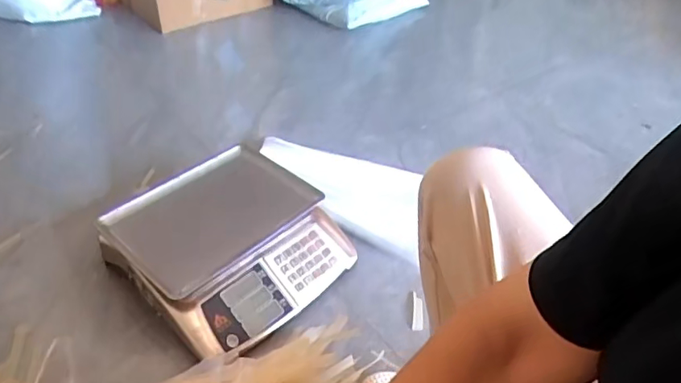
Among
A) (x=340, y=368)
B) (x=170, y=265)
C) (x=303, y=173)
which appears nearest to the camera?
(x=340, y=368)

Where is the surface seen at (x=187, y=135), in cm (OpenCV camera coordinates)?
(-40.4, -14.8, 145.6)

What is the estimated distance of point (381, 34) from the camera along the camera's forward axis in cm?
182.4

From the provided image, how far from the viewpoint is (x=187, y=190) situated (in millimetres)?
989

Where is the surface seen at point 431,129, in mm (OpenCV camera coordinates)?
(230, -155, 1382)

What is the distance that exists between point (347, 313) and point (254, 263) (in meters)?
0.182

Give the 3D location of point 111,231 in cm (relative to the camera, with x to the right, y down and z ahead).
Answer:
(-38.5, 6.7, 92.4)

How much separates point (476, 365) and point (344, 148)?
114.3 cm

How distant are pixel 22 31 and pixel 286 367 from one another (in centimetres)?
162.0

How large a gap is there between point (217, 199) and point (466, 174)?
592 millimetres

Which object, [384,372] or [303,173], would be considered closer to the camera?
[384,372]

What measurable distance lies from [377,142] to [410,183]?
0.199 metres

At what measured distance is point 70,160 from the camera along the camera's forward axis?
1.554m

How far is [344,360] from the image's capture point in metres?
0.805

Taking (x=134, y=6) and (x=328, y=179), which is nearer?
(x=328, y=179)

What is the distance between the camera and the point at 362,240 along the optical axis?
41.55 inches

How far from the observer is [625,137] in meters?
1.369

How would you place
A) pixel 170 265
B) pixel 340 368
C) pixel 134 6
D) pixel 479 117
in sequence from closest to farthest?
1. pixel 340 368
2. pixel 170 265
3. pixel 479 117
4. pixel 134 6

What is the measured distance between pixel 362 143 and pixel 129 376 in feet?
2.577

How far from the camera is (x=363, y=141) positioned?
1.431 meters

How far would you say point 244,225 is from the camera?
3.517 feet

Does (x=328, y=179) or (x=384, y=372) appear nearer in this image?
(x=384, y=372)

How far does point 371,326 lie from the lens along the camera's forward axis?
0.924 m
